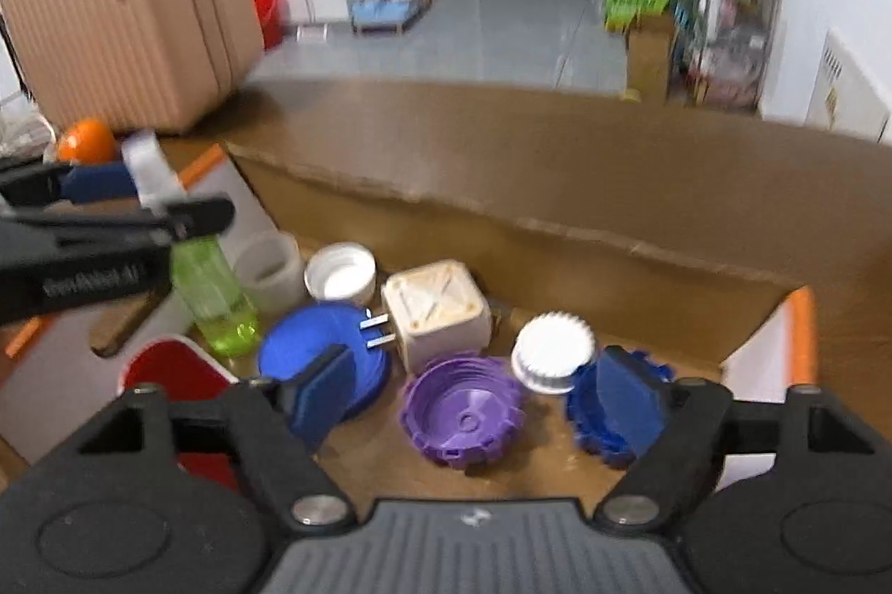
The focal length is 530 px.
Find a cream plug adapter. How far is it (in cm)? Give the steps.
Position in the image: (437, 310)
Edge pixels: (393, 328), (485, 297)
Size in the image = √((485 − 393)² + (328 − 297)²) = 97 px
True size ≈ 4.5 cm
Distance = focal length × true size ÷ size in the image = 530 × 4.5 ÷ 97 = 24.6 cm
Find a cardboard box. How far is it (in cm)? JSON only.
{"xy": [601, 283], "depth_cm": 23.8}
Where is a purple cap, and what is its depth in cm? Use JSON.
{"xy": [464, 417], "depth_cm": 21.4}
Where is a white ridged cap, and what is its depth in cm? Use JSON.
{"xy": [555, 350], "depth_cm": 24.0}
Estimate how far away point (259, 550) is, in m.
0.046
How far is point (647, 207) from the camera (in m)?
0.340
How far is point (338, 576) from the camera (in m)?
0.044
